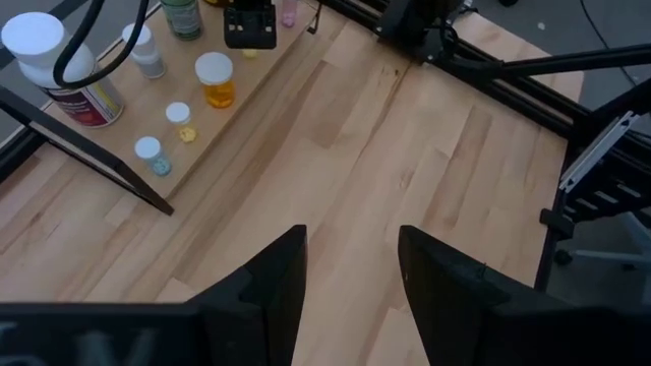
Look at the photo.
Q: For a student exercise: find the displacement, in the gripper frame, from the fingertips to the white bottle at (35,35). Reply in plain English.
A: In the tool frame, the white bottle at (35,35) is offset from the fingertips by 28.9 centimetres left, 8.5 centimetres up and 24.3 centimetres forward.
Q: What's the remaining forward stroke to the white cap at (214,65)? Reply in plain English.
A: In the pointing direction, the distance still to close between the jaws and the white cap at (214,65) is 33.9 centimetres.
Q: quick one: wrist camera frame, up or down for the fingers to point at the white cap at (214,65)
Reply in plain English.
A: For pointing at the white cap at (214,65), the required shift in the wrist image is up.
Q: How far do I shift left or right to line up with the white cap at (214,65)? Reply in plain English.
A: Measured left/right from the fingertips, the white cap at (214,65) sits 15.3 centimetres left.
